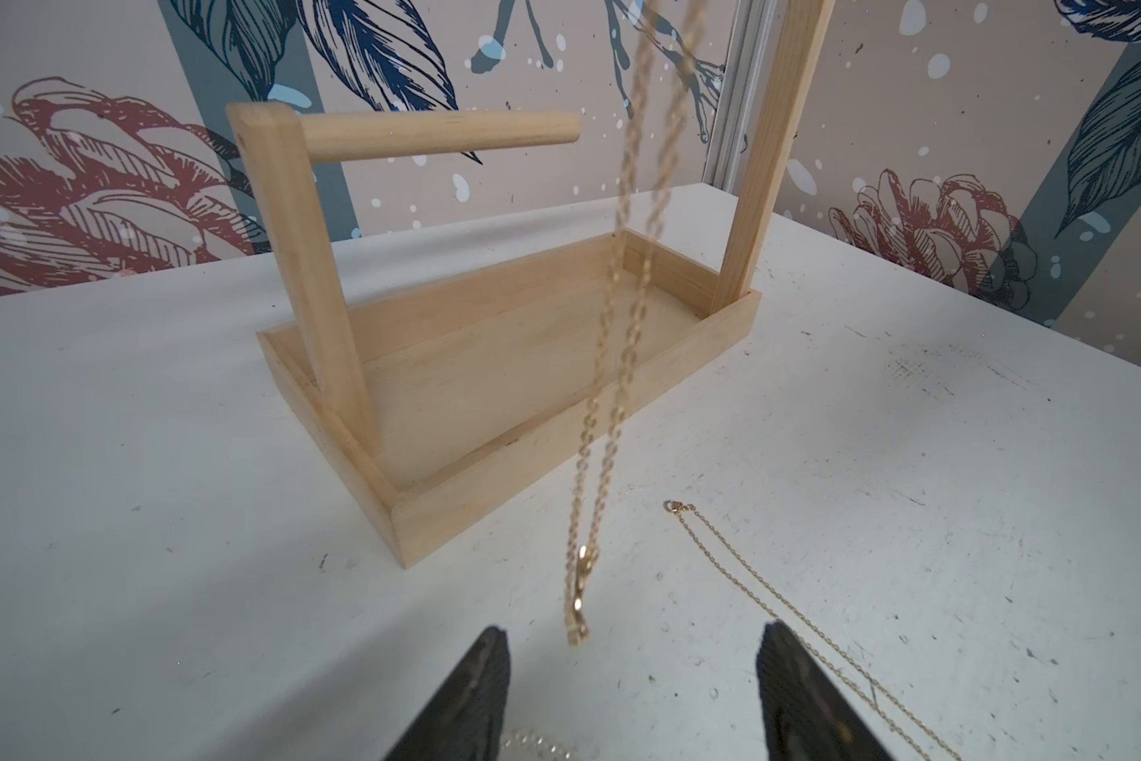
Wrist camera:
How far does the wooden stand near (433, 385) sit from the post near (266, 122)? 16 centimeters.
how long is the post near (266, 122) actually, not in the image 15 centimeters.
